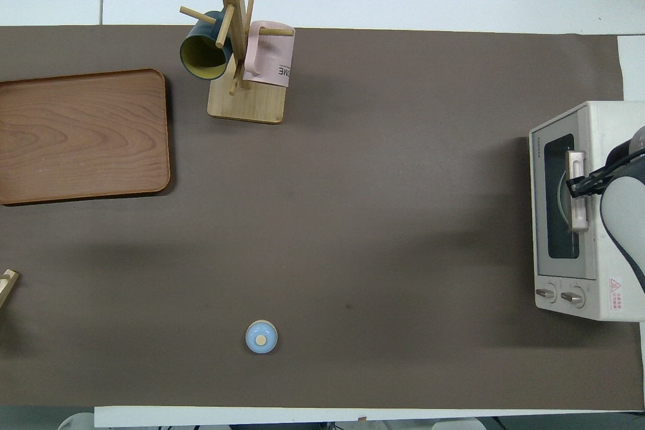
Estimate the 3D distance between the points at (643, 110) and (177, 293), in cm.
88.5
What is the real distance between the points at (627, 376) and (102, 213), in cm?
111.9
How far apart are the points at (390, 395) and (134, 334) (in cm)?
52.8
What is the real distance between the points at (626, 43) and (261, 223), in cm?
88.5
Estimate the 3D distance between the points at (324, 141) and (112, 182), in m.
0.452
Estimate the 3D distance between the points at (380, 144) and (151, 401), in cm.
70.4
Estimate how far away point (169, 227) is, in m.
0.848
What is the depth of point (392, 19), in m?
0.890
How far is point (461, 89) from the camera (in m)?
0.880
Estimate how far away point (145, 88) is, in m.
0.872
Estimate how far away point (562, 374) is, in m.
0.820
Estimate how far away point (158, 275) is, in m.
0.842
